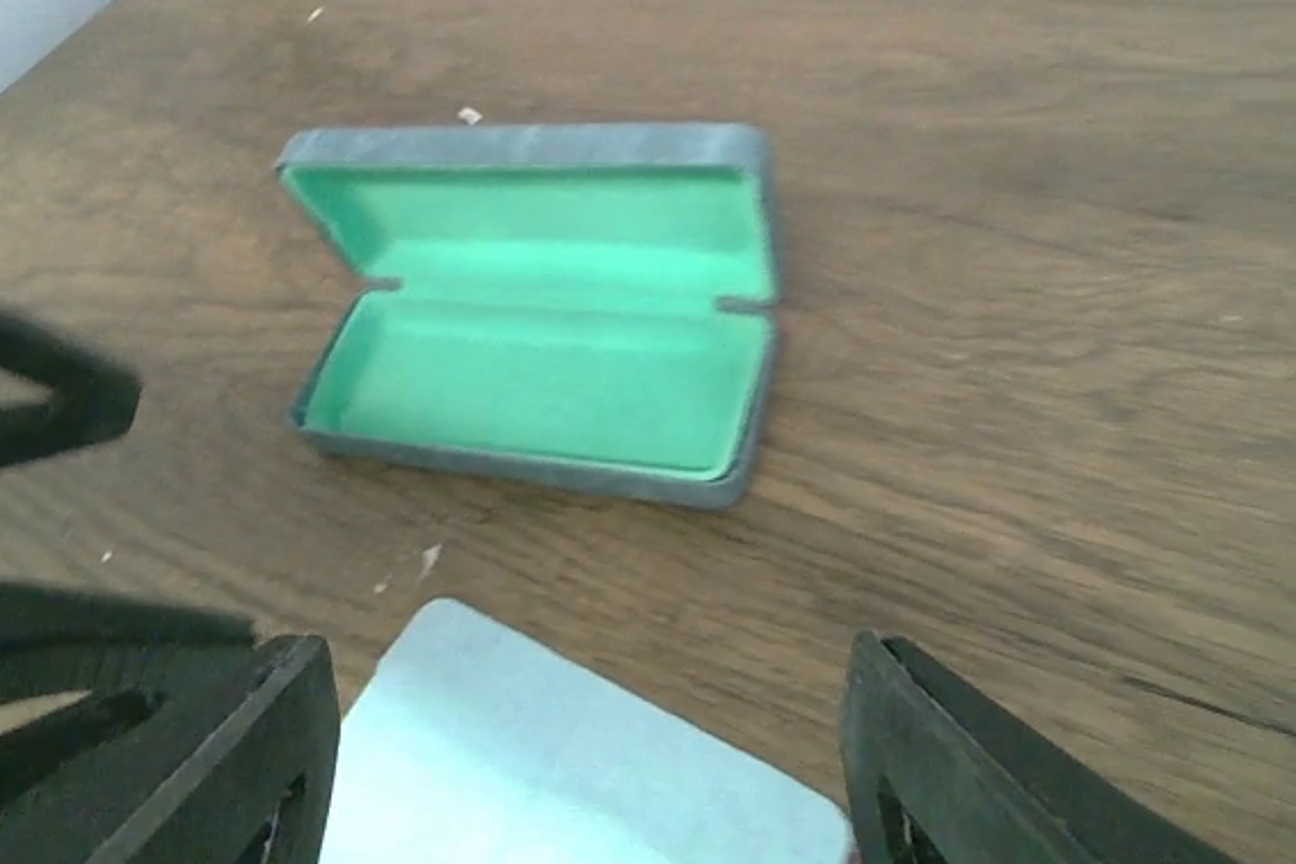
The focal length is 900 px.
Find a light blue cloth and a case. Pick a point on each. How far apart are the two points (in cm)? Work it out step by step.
Light blue cloth: pixel (504, 780), depth ≈ 23.3 cm
Case: pixel (561, 323), depth ≈ 31.8 cm
Gap across the image ≈ 12.5 cm
Depth gap = 31.8 - 23.3 = 8.5 cm
Distance = √(gap across the image² + depth gap²) = √(12.5² + 8.5²) = 15.1 cm
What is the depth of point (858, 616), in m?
0.235
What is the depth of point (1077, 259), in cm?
28.5
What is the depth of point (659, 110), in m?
0.391
